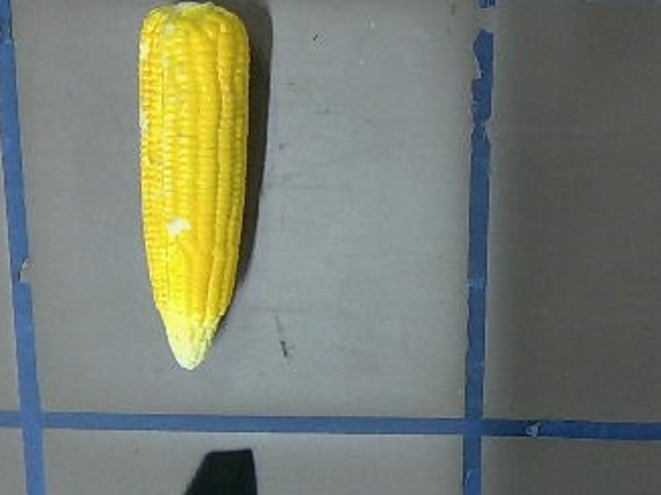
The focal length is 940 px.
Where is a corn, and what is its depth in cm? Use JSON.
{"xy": [195, 49], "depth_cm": 42.3}
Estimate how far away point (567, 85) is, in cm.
47.1
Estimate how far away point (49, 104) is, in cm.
47.2
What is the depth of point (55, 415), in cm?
50.7
